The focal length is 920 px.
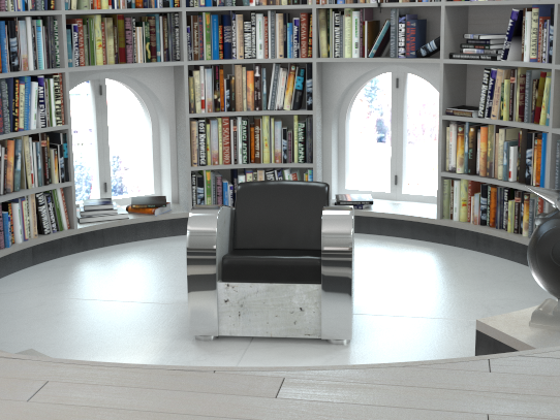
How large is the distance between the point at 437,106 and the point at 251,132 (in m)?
23.8

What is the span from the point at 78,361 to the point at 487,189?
4170mm

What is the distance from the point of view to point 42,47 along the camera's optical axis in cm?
593

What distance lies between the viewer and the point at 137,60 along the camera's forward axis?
6452 mm

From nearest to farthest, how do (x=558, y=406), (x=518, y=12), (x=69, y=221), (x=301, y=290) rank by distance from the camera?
(x=558, y=406), (x=301, y=290), (x=518, y=12), (x=69, y=221)

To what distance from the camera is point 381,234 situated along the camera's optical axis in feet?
22.0

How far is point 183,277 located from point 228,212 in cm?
97

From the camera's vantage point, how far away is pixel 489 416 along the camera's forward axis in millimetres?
2215

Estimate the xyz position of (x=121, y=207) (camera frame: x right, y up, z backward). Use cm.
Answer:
(-117, 2, -673)

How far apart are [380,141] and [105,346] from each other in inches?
1005

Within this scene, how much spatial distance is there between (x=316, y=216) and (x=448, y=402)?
2.68 metres

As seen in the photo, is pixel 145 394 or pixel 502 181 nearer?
pixel 145 394

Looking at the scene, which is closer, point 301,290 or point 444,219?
point 301,290

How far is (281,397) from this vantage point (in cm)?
232

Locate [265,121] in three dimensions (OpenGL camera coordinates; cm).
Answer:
(-11, 66, -674)

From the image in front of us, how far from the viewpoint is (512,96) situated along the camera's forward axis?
5.89m

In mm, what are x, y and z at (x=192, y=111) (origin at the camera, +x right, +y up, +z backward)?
(-635, 713, -6615)

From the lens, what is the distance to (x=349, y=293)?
4.50 meters

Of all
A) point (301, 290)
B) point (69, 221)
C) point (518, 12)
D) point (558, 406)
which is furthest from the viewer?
point (69, 221)

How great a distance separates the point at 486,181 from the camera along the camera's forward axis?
6119 millimetres

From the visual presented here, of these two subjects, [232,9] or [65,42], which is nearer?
[65,42]

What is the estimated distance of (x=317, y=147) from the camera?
678 centimetres

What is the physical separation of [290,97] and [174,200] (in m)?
1.22
